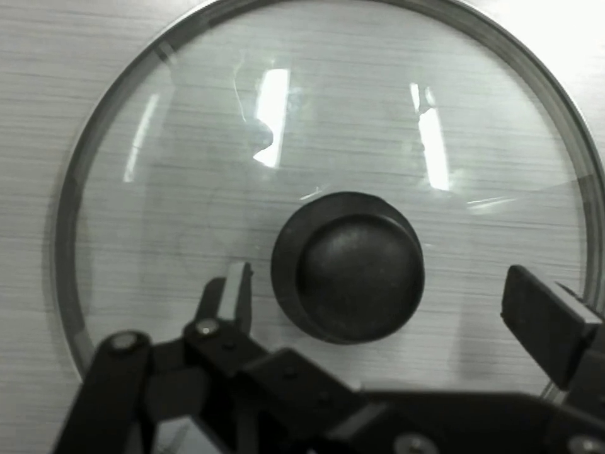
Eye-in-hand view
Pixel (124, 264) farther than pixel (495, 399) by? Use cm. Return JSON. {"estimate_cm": 11.2}
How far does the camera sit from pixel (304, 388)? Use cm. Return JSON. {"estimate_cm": 8.8}
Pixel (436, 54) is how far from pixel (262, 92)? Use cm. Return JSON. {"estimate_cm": 8.1}
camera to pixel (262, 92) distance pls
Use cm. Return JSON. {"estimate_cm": 20.8}
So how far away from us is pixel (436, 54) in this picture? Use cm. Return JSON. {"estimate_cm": 21.3}
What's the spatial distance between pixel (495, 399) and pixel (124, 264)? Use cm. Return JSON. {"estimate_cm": 16.6}
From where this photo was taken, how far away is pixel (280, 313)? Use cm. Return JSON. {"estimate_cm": 21.5}
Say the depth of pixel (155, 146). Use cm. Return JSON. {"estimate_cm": 20.6}
